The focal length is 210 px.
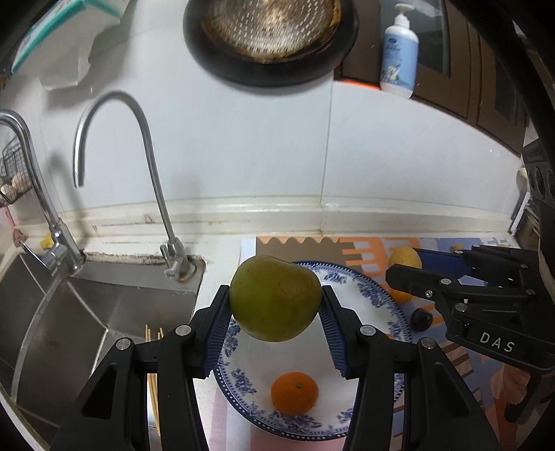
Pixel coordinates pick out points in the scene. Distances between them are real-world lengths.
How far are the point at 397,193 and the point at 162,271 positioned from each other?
1.393 feet

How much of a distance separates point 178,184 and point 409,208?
1.380 feet

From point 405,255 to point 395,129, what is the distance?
0.796 ft

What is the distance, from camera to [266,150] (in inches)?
11.48

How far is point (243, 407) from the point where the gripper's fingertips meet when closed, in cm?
11.7

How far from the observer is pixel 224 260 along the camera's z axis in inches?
12.16

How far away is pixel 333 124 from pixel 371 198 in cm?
15.0

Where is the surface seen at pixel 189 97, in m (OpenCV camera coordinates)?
(-0.119, -0.192, 0.233)

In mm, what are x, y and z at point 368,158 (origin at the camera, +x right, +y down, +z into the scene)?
(148, -123, 299)

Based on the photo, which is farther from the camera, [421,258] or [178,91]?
[178,91]

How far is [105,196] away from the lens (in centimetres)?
31.6

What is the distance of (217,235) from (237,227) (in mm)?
38

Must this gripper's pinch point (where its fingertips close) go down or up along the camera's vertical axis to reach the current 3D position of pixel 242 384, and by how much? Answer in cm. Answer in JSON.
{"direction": "down", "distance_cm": 10.1}

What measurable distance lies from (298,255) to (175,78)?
317 mm

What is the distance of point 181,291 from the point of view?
276 mm

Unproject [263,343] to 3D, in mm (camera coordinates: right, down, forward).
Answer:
(-12, 112, 201)

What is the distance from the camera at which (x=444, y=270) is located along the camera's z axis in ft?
0.400

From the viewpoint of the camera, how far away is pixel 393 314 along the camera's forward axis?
215mm

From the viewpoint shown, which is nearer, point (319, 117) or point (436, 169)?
point (319, 117)

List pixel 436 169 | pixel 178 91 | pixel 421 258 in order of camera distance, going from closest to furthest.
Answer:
1. pixel 421 258
2. pixel 178 91
3. pixel 436 169

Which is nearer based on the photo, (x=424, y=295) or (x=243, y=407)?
(x=424, y=295)

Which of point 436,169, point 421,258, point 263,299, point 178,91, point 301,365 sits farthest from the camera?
point 436,169

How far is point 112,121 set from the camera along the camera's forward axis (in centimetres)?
23.2

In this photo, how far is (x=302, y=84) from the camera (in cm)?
23.2

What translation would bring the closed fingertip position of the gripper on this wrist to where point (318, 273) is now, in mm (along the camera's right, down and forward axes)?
(57, 14, 142)

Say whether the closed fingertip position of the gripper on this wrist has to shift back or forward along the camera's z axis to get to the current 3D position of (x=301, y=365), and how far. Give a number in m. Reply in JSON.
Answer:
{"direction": "forward", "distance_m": 0.052}

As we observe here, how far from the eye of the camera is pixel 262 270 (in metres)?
0.095
